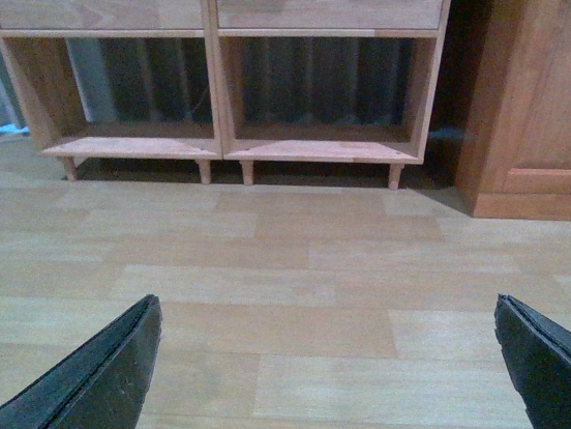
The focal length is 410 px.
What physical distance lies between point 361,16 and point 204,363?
885mm

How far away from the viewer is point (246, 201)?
1229mm

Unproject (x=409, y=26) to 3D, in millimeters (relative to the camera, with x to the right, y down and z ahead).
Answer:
(313, -475, 1034)

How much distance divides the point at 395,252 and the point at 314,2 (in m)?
0.651

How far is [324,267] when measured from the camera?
3.151ft

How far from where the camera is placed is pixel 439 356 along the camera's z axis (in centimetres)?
73.6

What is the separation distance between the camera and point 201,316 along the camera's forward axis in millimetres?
831

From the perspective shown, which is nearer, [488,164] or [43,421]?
[43,421]

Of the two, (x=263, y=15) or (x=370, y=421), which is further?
(x=263, y=15)

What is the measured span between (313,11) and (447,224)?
655 millimetres

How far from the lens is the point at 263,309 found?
0.847 meters

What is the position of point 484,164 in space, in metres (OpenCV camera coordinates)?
(0.523, -0.132, 1.069)

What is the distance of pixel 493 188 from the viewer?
109.7 cm

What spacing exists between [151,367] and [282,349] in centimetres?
69.6

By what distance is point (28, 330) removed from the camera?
0.793 metres

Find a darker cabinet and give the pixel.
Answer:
(550, 89)

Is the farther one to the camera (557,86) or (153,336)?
(557,86)

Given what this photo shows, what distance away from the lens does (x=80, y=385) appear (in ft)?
0.230
